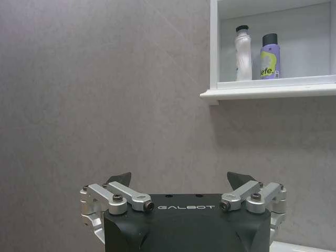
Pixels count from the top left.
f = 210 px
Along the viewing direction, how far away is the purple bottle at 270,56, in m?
about 0.492 metres
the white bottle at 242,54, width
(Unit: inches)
about 1.4 inches
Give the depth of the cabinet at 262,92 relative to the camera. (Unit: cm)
about 45.2 centimetres
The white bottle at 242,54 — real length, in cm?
about 14.0 centimetres
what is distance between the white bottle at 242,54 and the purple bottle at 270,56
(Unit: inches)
about 2.5 inches
